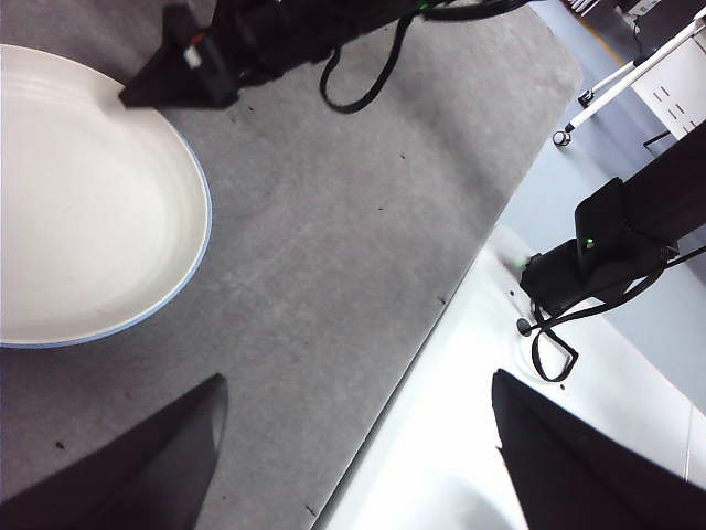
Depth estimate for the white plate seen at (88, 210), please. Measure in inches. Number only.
13.0
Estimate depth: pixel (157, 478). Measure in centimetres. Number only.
8.8
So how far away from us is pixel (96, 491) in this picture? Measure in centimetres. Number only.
7.4
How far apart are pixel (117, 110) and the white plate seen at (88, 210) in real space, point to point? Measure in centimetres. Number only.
8.6
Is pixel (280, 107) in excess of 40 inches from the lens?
No
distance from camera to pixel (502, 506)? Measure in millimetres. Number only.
411
